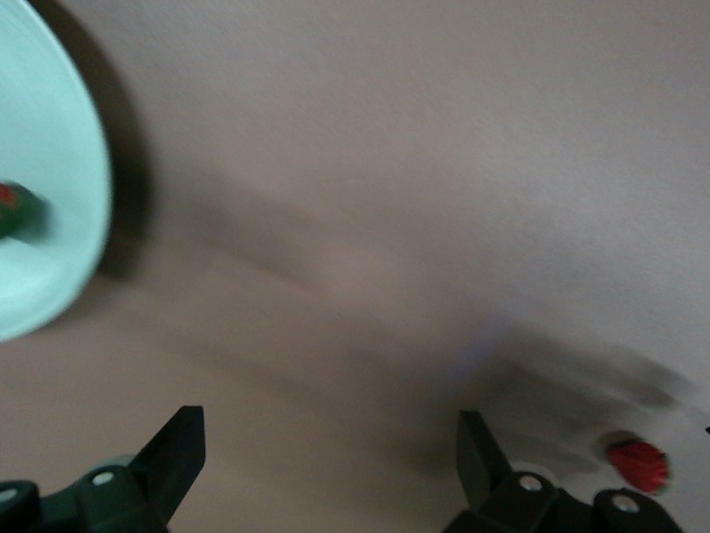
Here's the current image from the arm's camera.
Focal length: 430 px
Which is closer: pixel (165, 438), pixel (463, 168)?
pixel (165, 438)
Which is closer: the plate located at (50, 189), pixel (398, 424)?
the plate located at (50, 189)
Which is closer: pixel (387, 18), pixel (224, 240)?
pixel (387, 18)
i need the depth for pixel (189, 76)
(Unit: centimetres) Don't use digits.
twenty-one centimetres
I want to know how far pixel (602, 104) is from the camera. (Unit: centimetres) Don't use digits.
twenty-two centimetres
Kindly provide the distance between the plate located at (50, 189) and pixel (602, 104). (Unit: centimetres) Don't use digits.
twenty-nine centimetres
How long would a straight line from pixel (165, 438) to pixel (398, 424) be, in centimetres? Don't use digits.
nineteen centimetres
